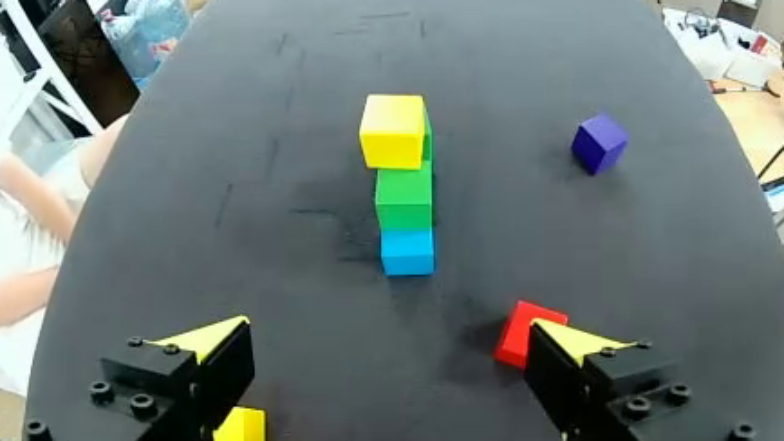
Prompt: To keep the blue cube at (409,250) from colliding with the purple cube at (600,140), which sideways direction in the image should it not be moved, left or right?
Response: right

Prompt: If this photo were printed on thin paper and viewed through the back against a light, would the purple cube at (600,140) appear to the left or right of the yellow cube at (392,131)?
Response: left

Prompt: If the photo were flipped upside down, which of the purple cube at (600,140) or the blue cube at (409,250) would end up nearer the bottom edge?
Response: the purple cube

Prompt: Reading the image from its top edge downward, does the blue cube at (409,250) come after the yellow cube at (392,131)?
Response: yes

